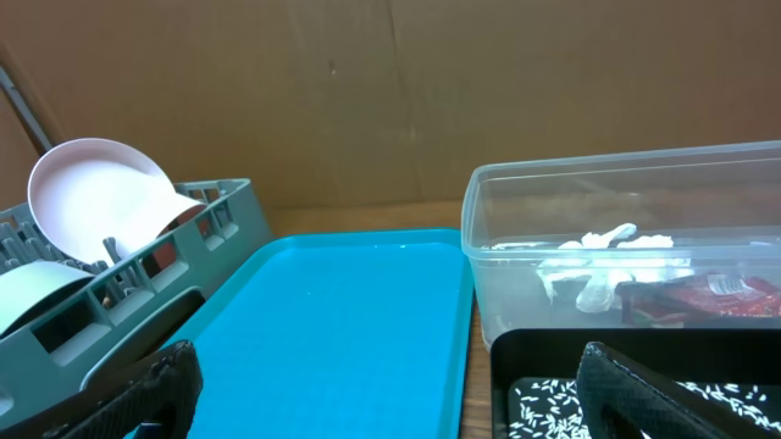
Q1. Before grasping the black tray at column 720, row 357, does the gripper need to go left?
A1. Nope.

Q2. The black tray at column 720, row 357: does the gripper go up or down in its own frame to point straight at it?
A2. Down.

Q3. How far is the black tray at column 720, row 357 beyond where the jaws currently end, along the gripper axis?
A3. 13.3 centimetres.

